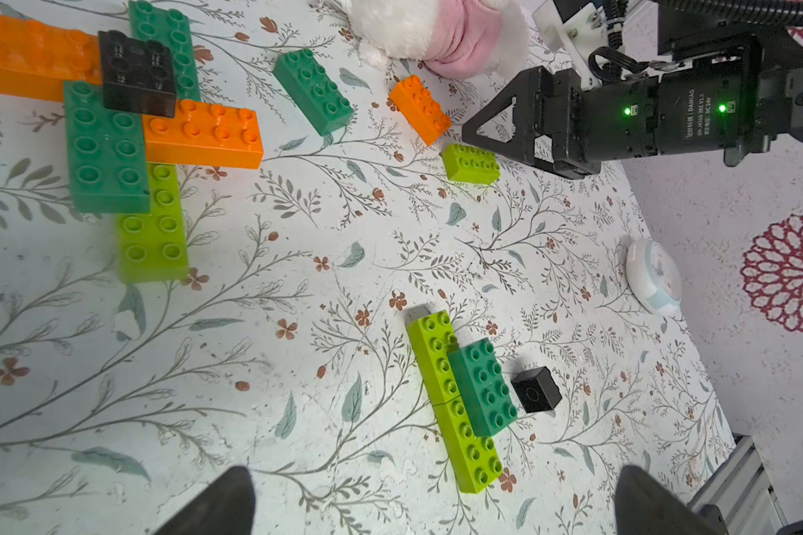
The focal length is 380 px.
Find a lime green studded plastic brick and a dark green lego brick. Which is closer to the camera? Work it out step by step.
Lime green studded plastic brick: at (472, 166), depth ≈ 41.3 cm
Dark green lego brick: at (106, 147), depth ≈ 20.4 cm
Comparison: 20.4 < 41.3
Closer to the camera: dark green lego brick
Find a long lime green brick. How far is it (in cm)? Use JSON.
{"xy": [472, 451], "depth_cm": 28.6}
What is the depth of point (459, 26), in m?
0.375
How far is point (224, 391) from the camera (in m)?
0.227
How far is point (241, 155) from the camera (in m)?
0.248
